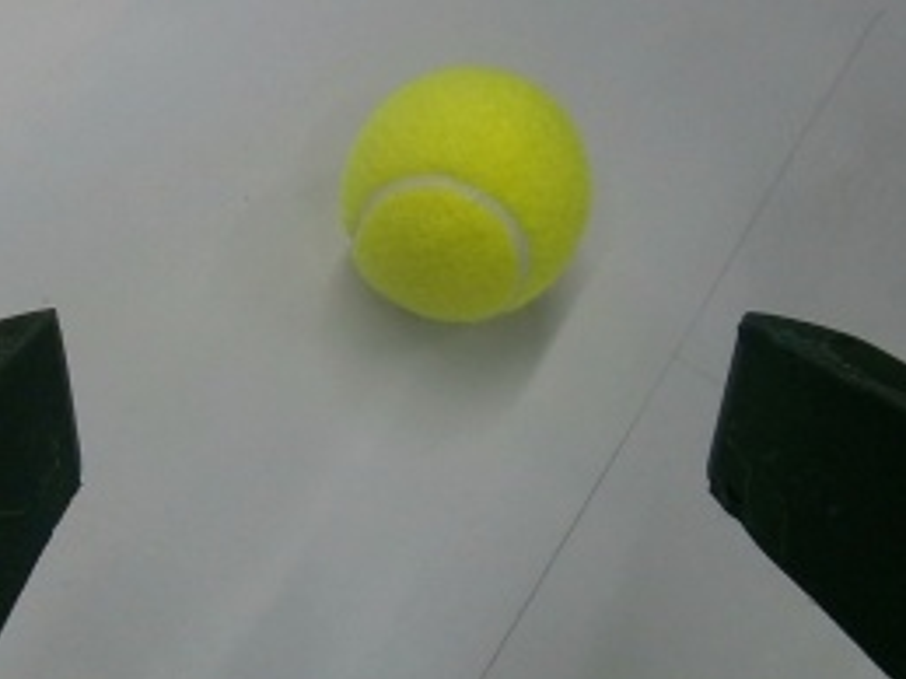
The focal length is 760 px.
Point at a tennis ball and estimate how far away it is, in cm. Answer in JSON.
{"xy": [466, 180], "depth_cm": 17.6}
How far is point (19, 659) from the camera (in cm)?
18.7
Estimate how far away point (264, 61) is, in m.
0.264
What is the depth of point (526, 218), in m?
0.179
